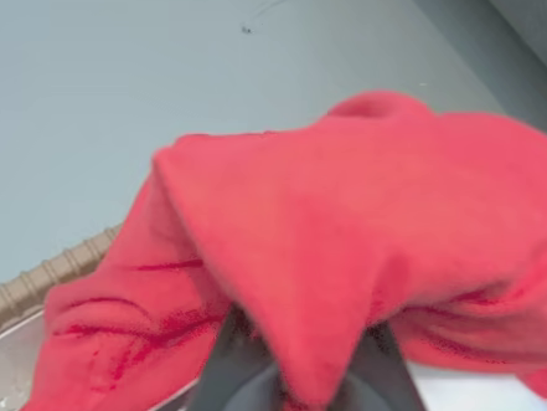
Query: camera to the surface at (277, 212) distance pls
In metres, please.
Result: Depth: 0.081 metres.
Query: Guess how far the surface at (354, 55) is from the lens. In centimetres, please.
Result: I'd estimate 43.0 centimetres.
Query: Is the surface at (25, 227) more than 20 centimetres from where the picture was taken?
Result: yes
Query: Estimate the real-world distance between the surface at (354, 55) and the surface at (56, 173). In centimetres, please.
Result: They're about 21.5 centimetres apart.
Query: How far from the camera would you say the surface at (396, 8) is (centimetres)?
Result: About 45.4 centimetres from the camera.
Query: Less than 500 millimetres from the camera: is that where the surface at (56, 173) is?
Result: yes
